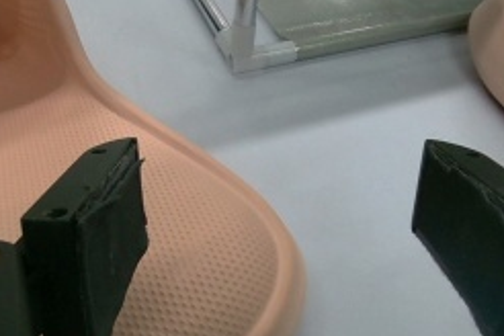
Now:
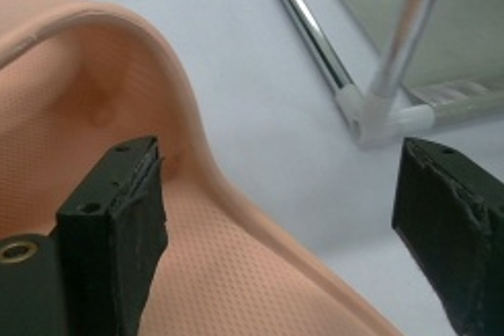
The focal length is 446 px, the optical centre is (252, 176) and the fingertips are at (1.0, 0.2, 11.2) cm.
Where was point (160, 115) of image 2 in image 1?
[52, 43]
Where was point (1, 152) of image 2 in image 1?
out of view
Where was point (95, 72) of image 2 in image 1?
out of view
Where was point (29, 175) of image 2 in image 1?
out of view
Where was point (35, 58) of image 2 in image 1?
out of view
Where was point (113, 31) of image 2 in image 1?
out of view
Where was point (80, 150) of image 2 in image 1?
out of view
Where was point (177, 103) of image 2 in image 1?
[58, 23]
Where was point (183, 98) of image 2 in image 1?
[64, 16]
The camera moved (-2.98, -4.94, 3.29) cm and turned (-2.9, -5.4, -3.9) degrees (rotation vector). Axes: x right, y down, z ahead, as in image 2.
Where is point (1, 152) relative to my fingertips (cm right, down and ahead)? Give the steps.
Match in image 1: out of view, so can't triangulate
Depth by eye ~ 16.0 cm
Right of the camera = (x - centre x) * depth / focal length = (1 - 252) * 16.0 / 446 = -9.0 cm
Down from the camera = (y - centre y) * depth / focal length = (152 - 176) * 16.0 / 446 = -0.9 cm
From the fingertips = (right, down, depth) - fingertips = (-9.0, -0.9, 16.0) - (1.0, 0.2, 11.2) = (-10.0, -1.1, 4.8) cm
If I closed now, would that point be between the fingertips? no
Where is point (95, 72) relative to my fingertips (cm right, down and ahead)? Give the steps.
Match in image 1: out of view, so can't triangulate
Depth by eye ~ 17.1 cm
Right of the camera = (x - centre x) * depth / focal length = (95 - 252) * 17.1 / 446 = -6.0 cm
Down from the camera = (y - centre y) * depth / focal length = (72 - 176) * 17.1 / 446 = -4.0 cm
From the fingertips = (right, down, depth) - fingertips = (-6.0, -4.0, 17.1) - (1.0, 0.2, 11.2) = (-7.0, -4.2, 5.9) cm
If I closed now, would that point be between the fingertips? no
